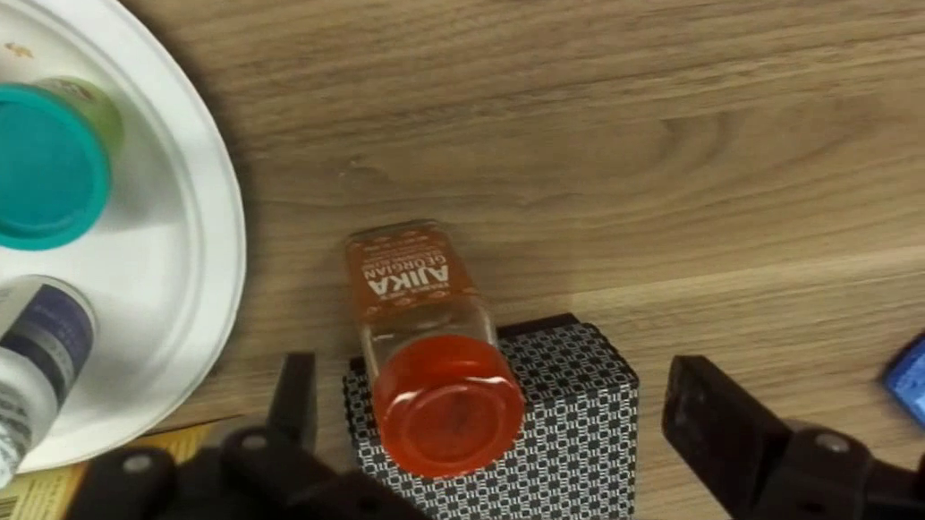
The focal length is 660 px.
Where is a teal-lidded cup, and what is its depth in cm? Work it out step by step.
Position in the image: (21, 166)
Opposite edges: (9, 248), (26, 85)
Span in the image = √((26 − 9)² + (248 − 85)²) = 164 px
Real span ≈ 5.1 cm
Depth = focal length × real span / span in the image = 660 × 5.1 / 164 = 20.5 cm
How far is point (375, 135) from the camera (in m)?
0.259
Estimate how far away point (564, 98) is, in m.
0.262
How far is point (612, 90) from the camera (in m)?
0.262
